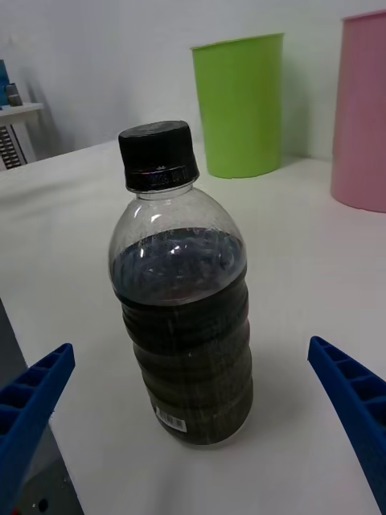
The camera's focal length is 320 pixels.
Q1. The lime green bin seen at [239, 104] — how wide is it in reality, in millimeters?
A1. I'd put it at 144 mm.

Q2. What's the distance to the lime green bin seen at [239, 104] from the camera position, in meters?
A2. Around 0.528 m.

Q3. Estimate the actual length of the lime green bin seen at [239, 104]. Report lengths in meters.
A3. I'd say 0.221 m.

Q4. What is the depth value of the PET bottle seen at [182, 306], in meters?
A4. About 0.132 m from the camera.

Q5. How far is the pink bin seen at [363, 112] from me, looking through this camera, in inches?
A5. The camera is 14.9 in from the pink bin seen at [363, 112].

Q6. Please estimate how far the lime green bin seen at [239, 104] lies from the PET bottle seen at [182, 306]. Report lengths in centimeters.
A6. About 49.3 cm apart.

